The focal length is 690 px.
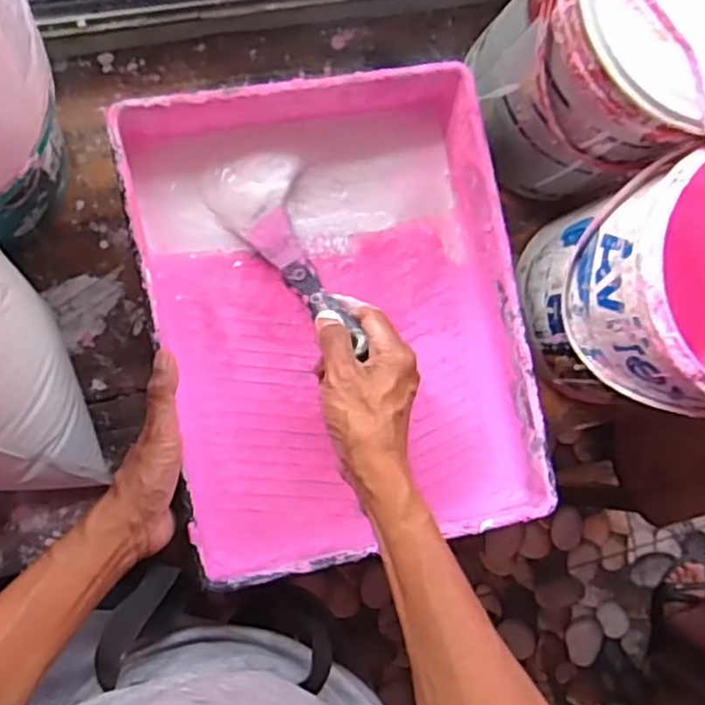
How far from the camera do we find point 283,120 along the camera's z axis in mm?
534

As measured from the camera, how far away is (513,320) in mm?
553

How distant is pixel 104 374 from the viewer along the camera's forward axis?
0.550 m

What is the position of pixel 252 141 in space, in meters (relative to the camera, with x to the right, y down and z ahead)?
(-0.082, -0.167, 0.549)

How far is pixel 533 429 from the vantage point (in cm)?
55.4

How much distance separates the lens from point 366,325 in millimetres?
477

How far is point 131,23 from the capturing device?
53.8 cm

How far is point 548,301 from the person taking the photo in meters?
0.575

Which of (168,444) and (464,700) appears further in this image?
(168,444)

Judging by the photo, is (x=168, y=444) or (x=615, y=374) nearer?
(x=168, y=444)

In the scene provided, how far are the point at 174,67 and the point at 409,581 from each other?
1.494ft

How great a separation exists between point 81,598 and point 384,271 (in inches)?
13.18

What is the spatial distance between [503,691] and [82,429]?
0.347 m

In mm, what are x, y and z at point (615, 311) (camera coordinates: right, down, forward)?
(176, -27, 496)

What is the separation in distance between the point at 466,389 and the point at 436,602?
220 mm

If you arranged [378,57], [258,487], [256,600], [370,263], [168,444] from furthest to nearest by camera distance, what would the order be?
[256,600], [378,57], [370,263], [258,487], [168,444]

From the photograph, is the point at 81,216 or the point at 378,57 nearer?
the point at 81,216

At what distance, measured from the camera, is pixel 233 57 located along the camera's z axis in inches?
23.45

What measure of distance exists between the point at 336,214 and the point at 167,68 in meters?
0.191

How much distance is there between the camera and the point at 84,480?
0.521 metres

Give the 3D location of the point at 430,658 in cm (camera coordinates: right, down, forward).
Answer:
(4.0, 16.8, 37.9)

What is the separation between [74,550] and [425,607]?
0.678ft

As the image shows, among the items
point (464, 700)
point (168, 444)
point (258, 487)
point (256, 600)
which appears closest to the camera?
point (464, 700)
